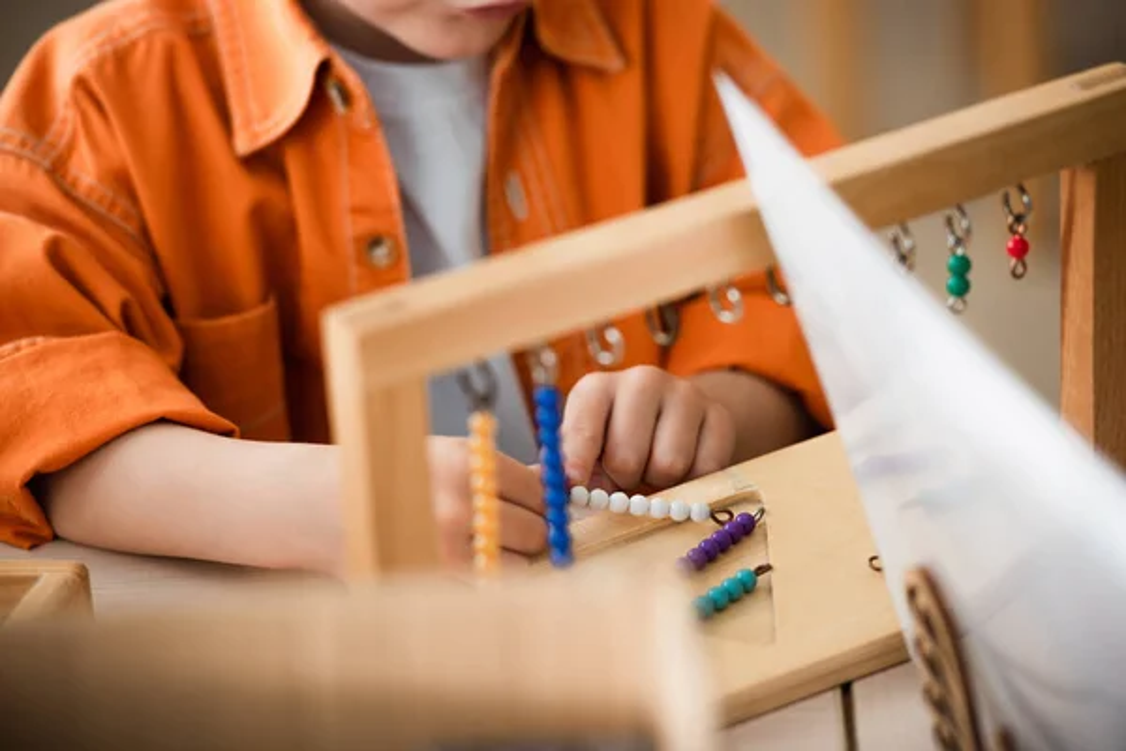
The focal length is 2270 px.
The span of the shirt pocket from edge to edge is three inches.
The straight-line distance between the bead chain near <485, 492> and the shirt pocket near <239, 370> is seventeen inches.
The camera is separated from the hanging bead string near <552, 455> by thirty-two inches.
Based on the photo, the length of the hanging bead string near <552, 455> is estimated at three inches.
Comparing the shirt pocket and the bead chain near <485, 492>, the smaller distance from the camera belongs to the bead chain.
